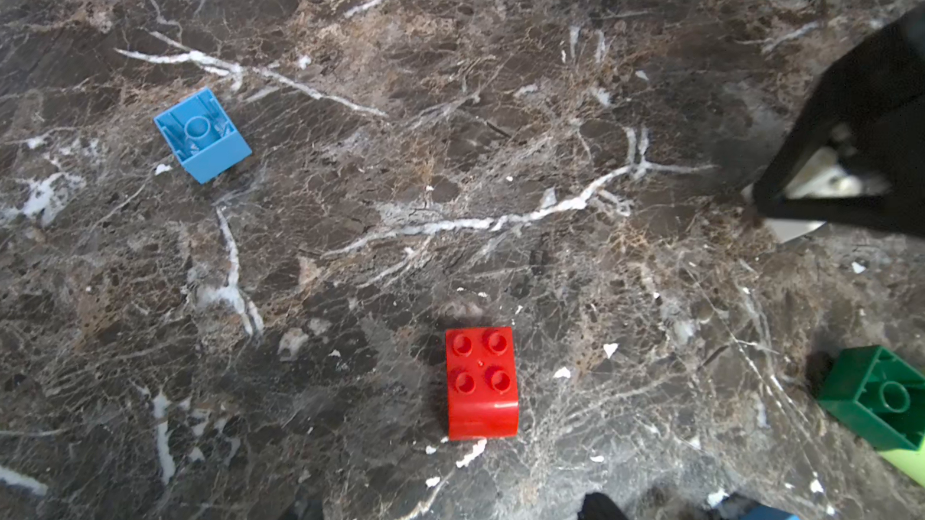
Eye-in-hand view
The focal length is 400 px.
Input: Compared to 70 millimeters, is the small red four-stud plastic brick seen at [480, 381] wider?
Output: No
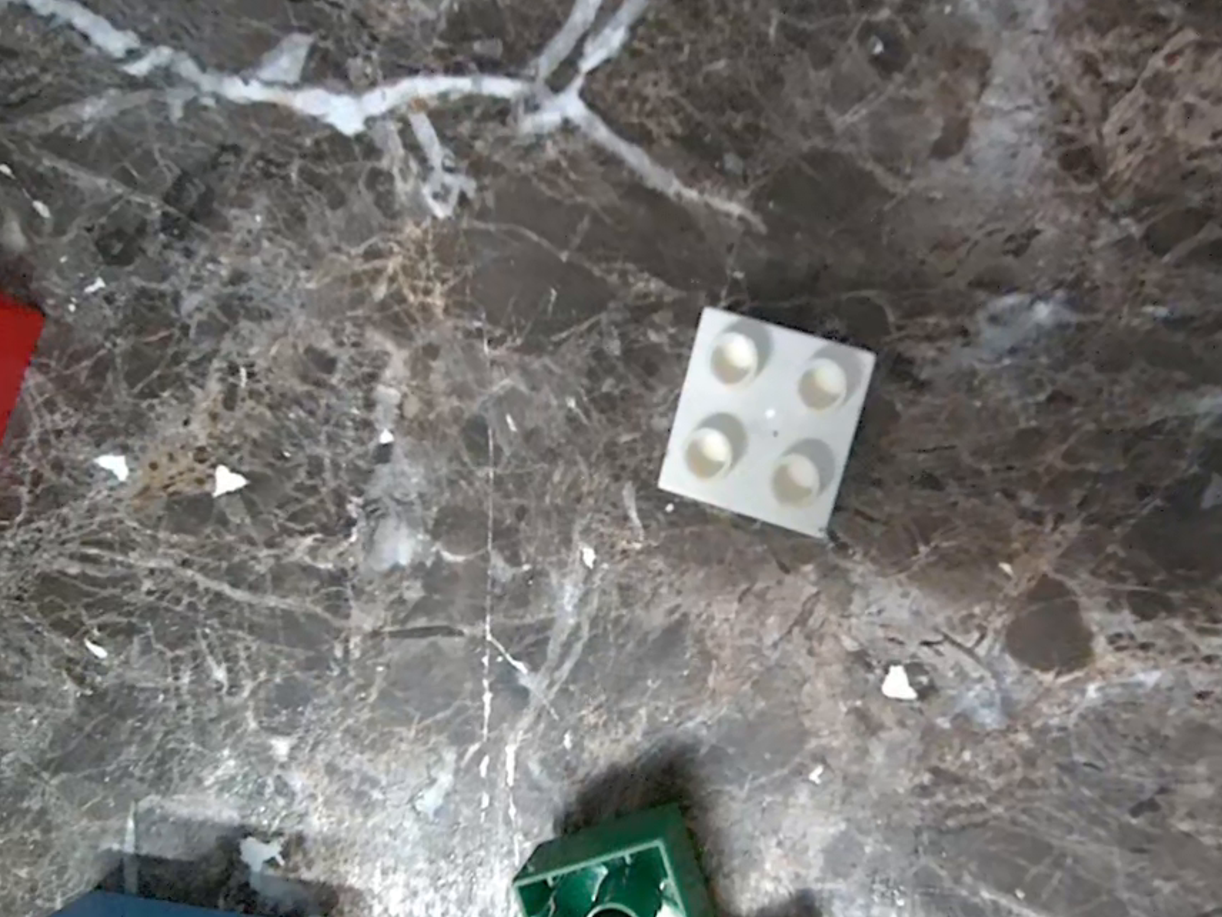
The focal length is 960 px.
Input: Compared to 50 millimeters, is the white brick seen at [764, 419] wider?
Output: No
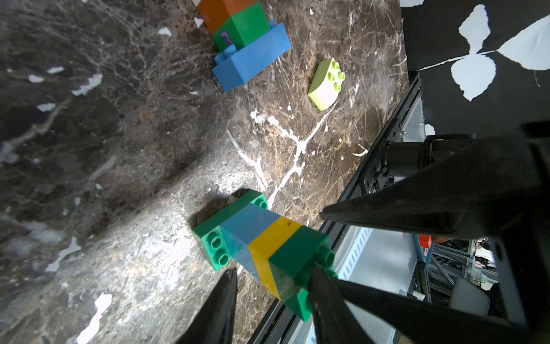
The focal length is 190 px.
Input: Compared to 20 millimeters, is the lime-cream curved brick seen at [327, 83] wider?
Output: Yes
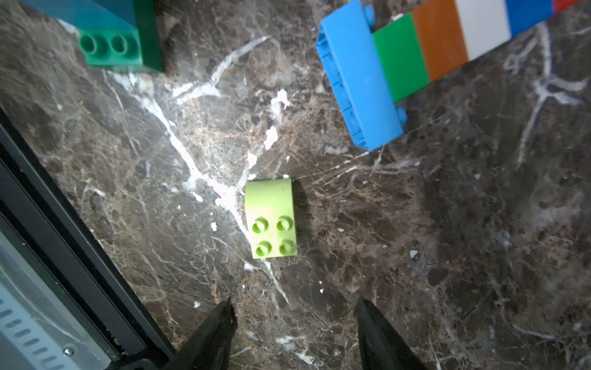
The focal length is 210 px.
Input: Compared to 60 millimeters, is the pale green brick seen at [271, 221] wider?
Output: No
